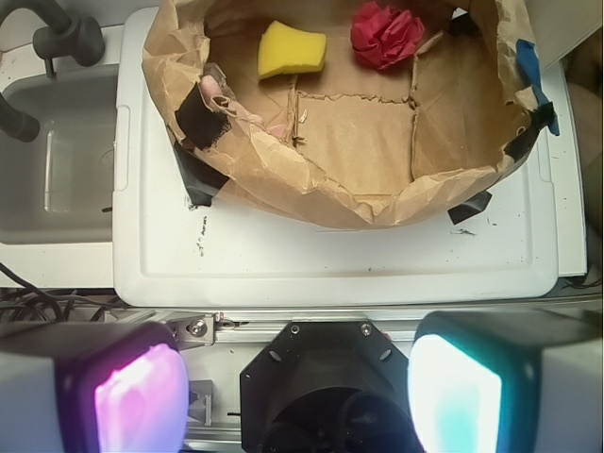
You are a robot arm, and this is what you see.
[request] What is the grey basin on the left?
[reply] It looks like a sink.
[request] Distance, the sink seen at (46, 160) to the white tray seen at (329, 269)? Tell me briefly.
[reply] Roughly 37.3 cm in a straight line.
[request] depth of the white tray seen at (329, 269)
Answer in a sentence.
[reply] I'd say 27.9 cm.
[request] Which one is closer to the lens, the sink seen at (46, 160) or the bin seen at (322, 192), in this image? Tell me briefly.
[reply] The bin, by the look of it.
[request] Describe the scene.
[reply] An open brown paper bag, held with dark and blue tape, sits on a white plastic surface and has a yellow piece and a crumpled red item inside. A grey sink with a dark faucet is on the left. Along the bottom are dark gripper parts with glowing pink and cyan lights.
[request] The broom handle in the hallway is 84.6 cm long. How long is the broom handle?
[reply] 84.6 cm
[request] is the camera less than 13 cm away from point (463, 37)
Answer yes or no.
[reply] No.
